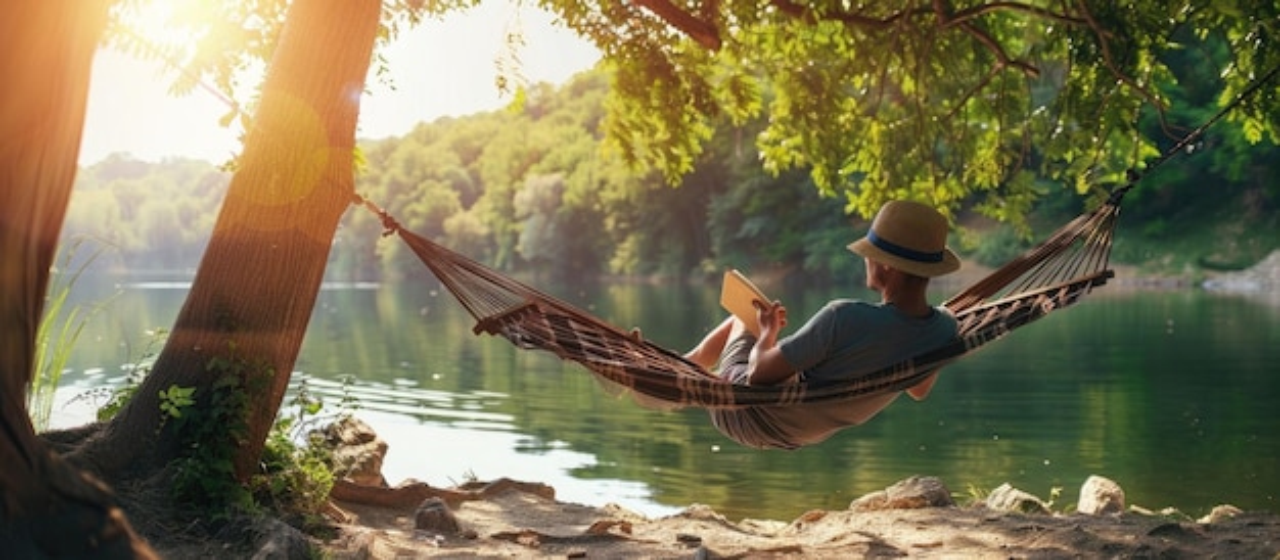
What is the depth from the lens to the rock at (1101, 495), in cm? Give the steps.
Opposite edges: (1078, 496), (1125, 496)
True span parallel to the image plane: about 20.3 cm
Apparent span = 1125 - 1078 = 47 px
Focal length: about 1360 px
Distance from the camera = focal length * true span / apparent span = 1360 * 20.3 / 47 = 587.4 cm
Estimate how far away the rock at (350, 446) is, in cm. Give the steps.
Opposite edges: (353, 416), (354, 482)
True span parallel to the image plane: about 28.0 cm
Apparent span = sqrt((354 - 353)^2 + (482 - 416)^2) = 66 px
Distance from the camera = focal length * true span / apparent span = 1360 * 28.0 / 66 = 577.0 cm
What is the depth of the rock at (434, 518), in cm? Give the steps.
Opposite edges: (413, 522), (458, 522)
True span parallel to the image plane: about 15.7 cm
Apparent span = 458 - 413 = 45 px
Distance from the camera = focal length * true span / apparent span = 1360 * 15.7 / 45 = 474.5 cm
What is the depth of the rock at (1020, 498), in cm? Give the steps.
Opposite edges: (983, 501), (1049, 505)
True span parallel to the image plane: about 26.8 cm
Apparent span = sqrt((1049 - 983)^2 + (505 - 501)^2) = 66 px
Distance from the camera = focal length * true span / apparent span = 1360 * 26.8 / 66 = 552.2 cm
